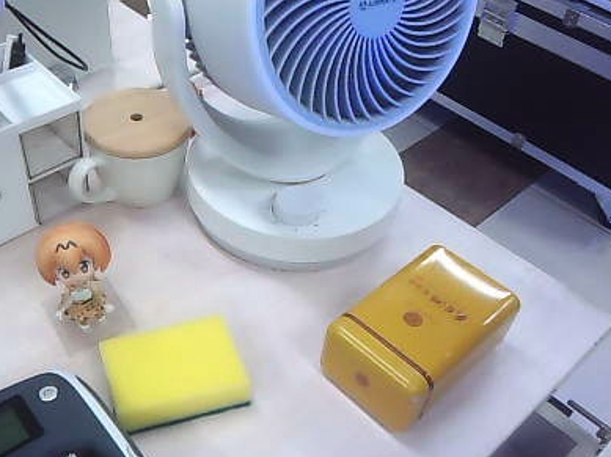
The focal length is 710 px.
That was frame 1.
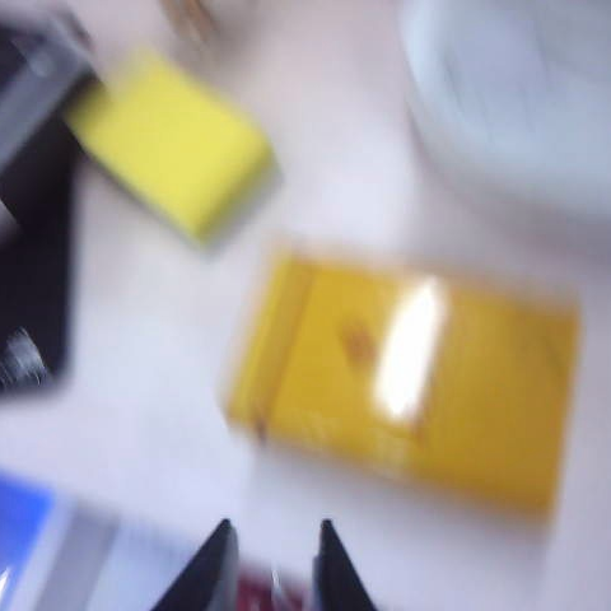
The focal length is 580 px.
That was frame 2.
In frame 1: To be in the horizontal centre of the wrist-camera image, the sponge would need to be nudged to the right.
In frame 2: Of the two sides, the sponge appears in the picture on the left.
